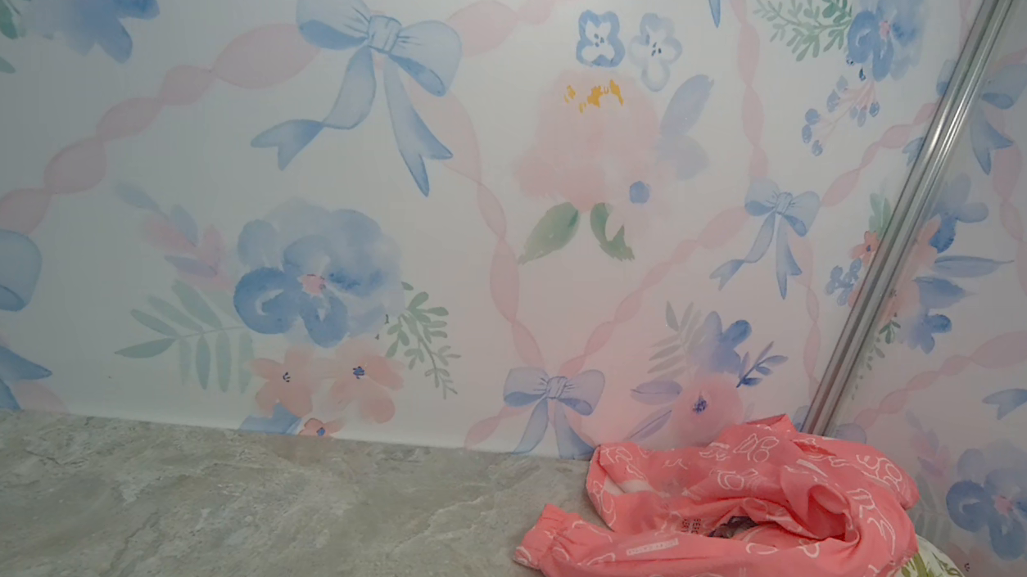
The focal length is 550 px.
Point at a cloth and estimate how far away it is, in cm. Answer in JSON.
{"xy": [825, 496], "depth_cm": 47.4}
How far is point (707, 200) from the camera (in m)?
0.73
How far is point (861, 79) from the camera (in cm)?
78.5
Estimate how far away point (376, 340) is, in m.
0.58
